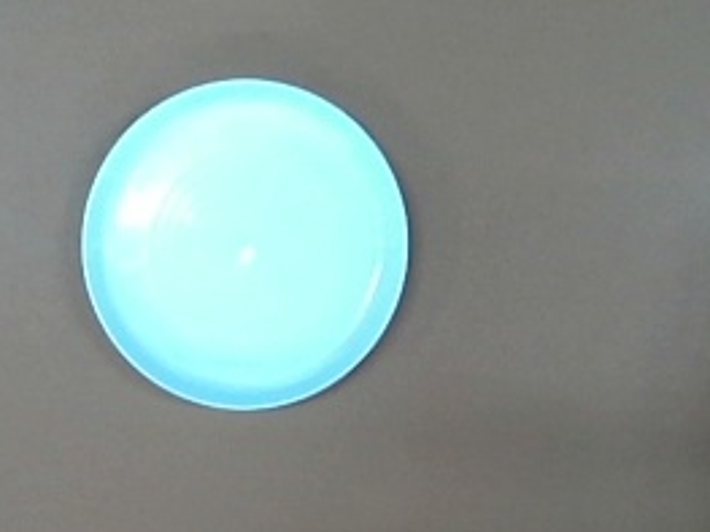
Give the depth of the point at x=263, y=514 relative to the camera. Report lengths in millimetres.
622 millimetres.

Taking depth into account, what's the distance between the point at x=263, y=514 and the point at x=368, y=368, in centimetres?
10.9 centimetres or so.

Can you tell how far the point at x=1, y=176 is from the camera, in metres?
It's about 0.613 metres away.

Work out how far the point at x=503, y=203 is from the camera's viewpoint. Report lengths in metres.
0.636 metres from the camera.

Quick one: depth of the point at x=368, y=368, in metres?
Around 0.628 metres.

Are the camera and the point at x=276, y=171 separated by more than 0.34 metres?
yep

